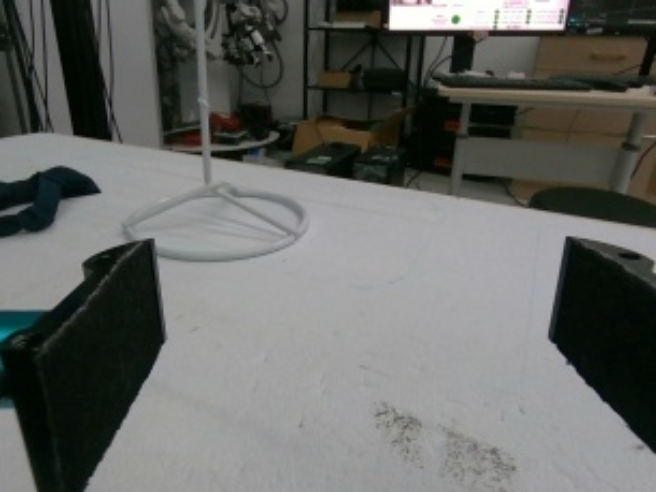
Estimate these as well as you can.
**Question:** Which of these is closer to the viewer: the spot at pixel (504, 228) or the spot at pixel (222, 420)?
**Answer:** The spot at pixel (222, 420).

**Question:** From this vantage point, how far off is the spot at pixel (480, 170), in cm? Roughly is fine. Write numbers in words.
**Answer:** One hundred eighty-seven centimetres.

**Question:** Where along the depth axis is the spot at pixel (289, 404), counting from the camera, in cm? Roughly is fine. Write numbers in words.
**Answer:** Nineteen centimetres.

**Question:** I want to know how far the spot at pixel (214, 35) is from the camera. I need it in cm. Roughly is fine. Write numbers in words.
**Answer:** Two hundred eighty-four centimetres.

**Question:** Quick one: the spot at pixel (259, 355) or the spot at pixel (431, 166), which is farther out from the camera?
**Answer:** The spot at pixel (431, 166).

